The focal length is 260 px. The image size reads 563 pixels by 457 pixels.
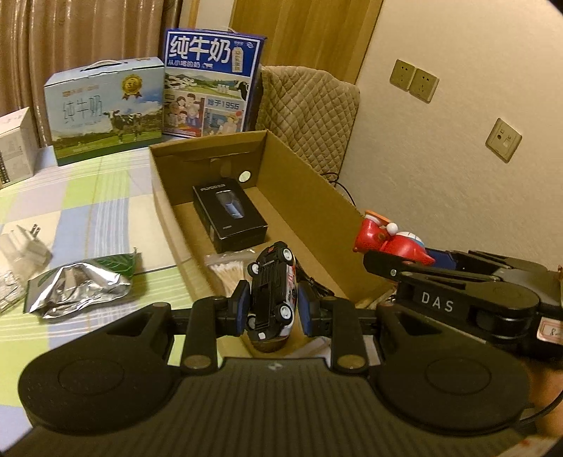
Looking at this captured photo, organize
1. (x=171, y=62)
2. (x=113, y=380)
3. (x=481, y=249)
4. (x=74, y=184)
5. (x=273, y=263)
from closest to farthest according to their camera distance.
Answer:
1. (x=113, y=380)
2. (x=273, y=263)
3. (x=74, y=184)
4. (x=171, y=62)
5. (x=481, y=249)

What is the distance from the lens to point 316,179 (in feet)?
1.239

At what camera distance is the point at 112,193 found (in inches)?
17.02

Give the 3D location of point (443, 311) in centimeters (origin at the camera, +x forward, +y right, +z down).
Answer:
(10.8, 8.5, 4.4)

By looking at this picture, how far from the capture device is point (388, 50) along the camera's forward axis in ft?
2.210

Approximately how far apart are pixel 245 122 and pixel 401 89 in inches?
20.41

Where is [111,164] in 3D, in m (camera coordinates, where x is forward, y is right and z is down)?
(0.489, -0.361, -0.132)

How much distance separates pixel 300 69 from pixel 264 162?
1.305 feet

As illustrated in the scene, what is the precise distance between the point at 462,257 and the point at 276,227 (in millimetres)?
322

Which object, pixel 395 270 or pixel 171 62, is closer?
pixel 395 270

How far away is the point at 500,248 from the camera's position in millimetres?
520

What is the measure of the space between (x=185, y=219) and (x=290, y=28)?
0.599 meters

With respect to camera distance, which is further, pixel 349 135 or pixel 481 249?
pixel 349 135

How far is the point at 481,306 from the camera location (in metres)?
0.090

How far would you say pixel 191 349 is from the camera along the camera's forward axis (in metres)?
0.066

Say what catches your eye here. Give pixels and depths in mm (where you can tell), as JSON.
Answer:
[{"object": "crumpled foil pouch", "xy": [81, 288], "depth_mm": 269}, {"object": "black-and-white toy car", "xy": [273, 288], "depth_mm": 147}, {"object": "open cardboard box", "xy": [306, 197], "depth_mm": 410}, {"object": "white plug adapter", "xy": [30, 246]}, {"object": "black product box", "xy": [229, 214], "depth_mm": 395}, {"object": "checkered counter", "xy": [88, 197], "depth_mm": 409}]

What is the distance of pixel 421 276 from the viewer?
0.131 meters

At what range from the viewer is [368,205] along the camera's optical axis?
3.034ft
